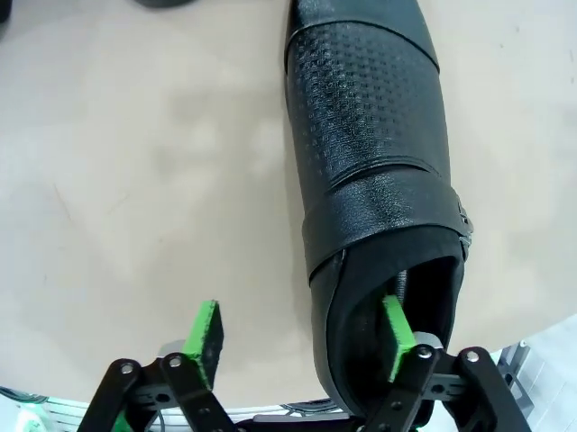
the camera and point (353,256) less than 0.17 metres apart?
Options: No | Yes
Yes
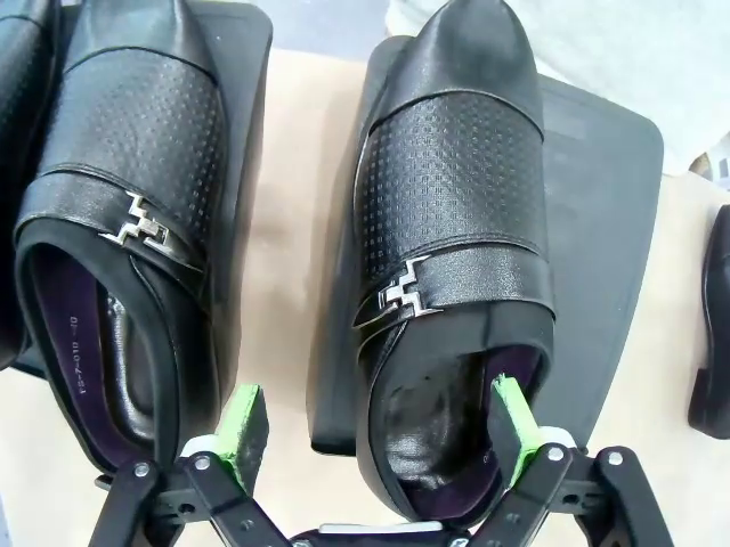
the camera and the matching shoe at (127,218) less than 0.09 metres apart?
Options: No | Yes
No
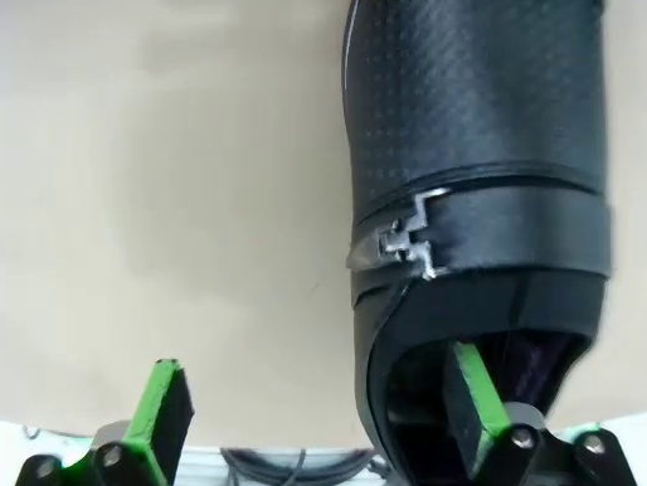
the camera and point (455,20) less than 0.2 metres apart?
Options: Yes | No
Yes
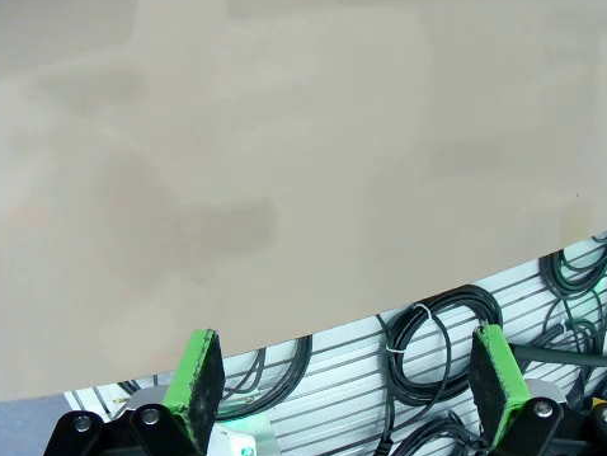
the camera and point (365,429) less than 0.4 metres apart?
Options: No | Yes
No
